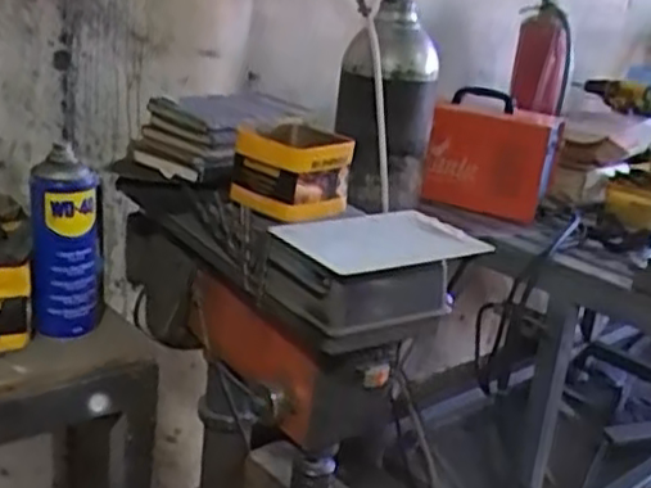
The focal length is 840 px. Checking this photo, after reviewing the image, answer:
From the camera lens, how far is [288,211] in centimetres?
99.1

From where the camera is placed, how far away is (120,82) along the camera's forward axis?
164.6 centimetres

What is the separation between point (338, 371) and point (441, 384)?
6.270 feet

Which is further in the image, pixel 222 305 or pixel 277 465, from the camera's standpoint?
pixel 277 465

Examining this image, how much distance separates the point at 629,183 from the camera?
220.6 centimetres

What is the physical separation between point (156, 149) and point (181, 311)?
0.973 ft

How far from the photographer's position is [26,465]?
1873 millimetres

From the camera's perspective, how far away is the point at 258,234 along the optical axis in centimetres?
97.8

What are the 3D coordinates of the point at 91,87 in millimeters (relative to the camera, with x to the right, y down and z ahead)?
(-465, -310, 1663)

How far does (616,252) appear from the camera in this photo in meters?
1.89

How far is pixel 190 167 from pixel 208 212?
0.07m

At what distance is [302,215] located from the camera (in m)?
1.00

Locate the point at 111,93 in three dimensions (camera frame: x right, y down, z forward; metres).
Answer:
(-0.424, -0.298, 1.654)

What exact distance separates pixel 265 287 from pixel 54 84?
2.980 ft

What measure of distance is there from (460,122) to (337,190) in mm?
1047

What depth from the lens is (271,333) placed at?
1090 millimetres

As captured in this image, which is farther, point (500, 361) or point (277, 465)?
point (500, 361)

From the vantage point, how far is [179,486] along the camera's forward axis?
2.04 metres

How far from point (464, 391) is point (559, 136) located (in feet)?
3.33

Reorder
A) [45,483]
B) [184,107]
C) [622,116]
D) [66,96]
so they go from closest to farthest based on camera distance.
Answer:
[184,107]
[66,96]
[45,483]
[622,116]

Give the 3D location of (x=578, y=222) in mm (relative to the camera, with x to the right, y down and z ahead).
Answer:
(574, -48, 1924)

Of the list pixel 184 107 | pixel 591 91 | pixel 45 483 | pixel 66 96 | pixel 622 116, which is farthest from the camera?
pixel 591 91

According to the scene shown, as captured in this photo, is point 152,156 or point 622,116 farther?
point 622,116
